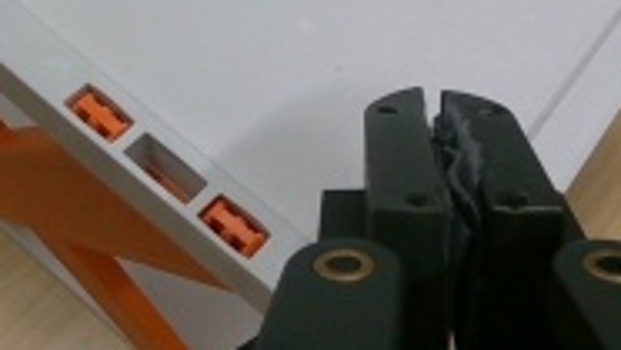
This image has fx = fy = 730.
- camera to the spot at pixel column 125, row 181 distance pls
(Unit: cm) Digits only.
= 9.6
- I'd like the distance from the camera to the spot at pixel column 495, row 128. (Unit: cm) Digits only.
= 8.8
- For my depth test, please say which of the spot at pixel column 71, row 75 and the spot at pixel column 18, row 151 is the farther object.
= spot at pixel column 18, row 151
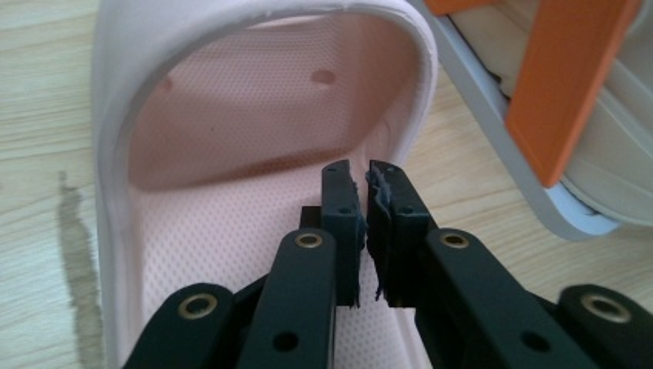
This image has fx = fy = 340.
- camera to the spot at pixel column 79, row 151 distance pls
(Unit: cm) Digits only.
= 12.6
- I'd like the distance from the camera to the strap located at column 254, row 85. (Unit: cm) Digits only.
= 13.7
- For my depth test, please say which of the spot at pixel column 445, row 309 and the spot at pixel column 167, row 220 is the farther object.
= spot at pixel column 167, row 220
